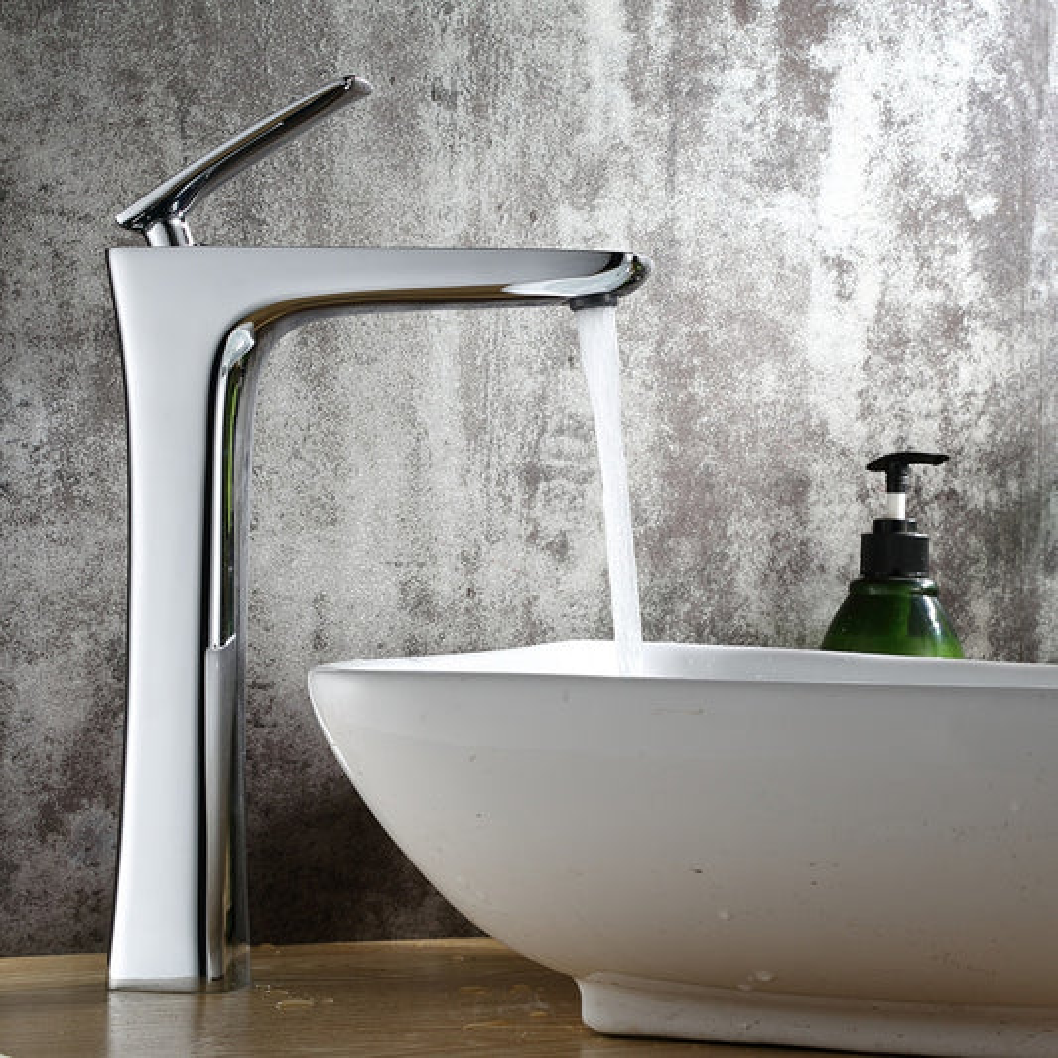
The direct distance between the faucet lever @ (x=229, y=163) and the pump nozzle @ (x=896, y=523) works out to 340 mm.
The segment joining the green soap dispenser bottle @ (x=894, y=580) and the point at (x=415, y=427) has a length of 225 mm.
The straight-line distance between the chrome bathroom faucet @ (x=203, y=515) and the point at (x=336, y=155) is 216 mm.
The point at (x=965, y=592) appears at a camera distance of 1139 mm.
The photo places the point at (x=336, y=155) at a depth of 1044 mm.
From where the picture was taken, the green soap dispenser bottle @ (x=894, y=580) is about 1062 mm away.
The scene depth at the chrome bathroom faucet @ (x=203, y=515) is 904 mm.
